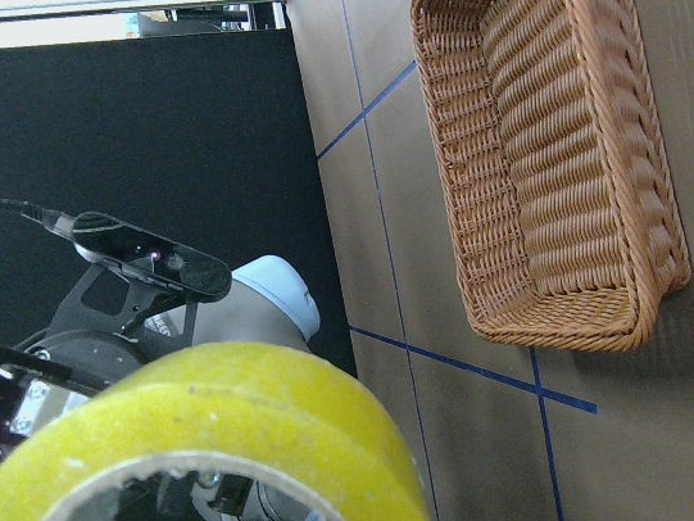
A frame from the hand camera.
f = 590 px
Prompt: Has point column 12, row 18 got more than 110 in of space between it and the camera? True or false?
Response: false

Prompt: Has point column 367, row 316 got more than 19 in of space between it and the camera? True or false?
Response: true

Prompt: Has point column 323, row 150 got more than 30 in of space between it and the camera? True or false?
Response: true

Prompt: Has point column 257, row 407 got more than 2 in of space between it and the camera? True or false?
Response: true

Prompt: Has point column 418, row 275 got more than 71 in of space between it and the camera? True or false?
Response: false

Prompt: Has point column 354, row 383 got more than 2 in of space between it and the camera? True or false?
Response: true

